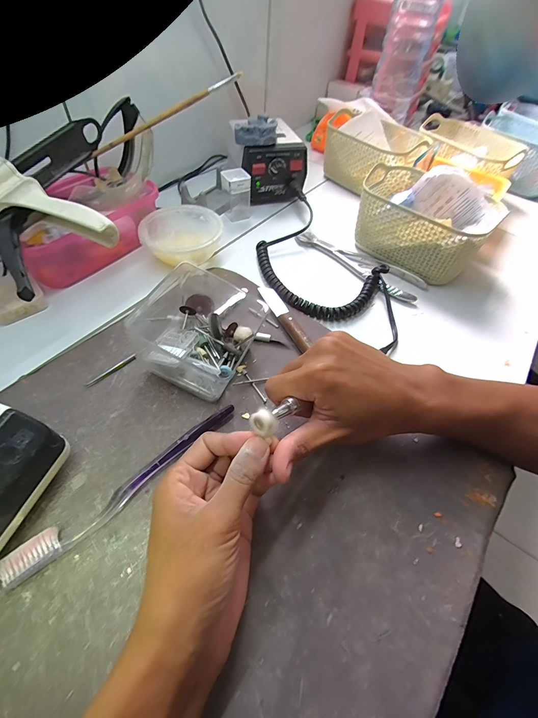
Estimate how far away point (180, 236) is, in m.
0.408
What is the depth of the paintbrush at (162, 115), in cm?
37.9
